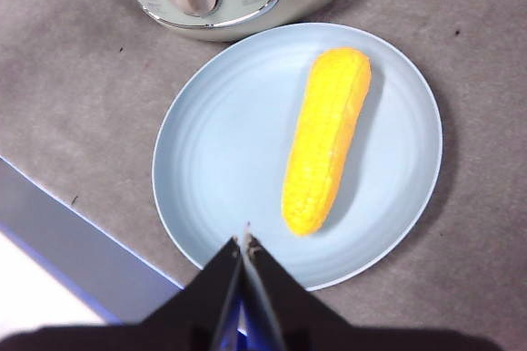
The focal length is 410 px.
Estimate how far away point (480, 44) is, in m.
0.285
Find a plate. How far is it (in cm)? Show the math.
Pixel: (210, 160)
Edges: (162, 123), (436, 181)
Size in pixels = sqrt((436 - 162)^2 + (181 - 123)^2) = 280 px
Physical size ≈ 20.0 cm
Depth = focal length * physical size / size in pixels = 410 * 20.0 / 280 = 29.3 cm
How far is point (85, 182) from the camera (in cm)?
36.0
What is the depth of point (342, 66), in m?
0.269
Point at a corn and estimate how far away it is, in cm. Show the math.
Pixel: (327, 139)
Edges: (292, 232), (349, 47)
Size in pixels = sqrt((349 - 292)^2 + (232 - 47)^2) = 194 px
Physical size ≈ 13.0 cm
Depth = focal length * physical size / size in pixels = 410 * 13.0 / 194 = 27.5 cm
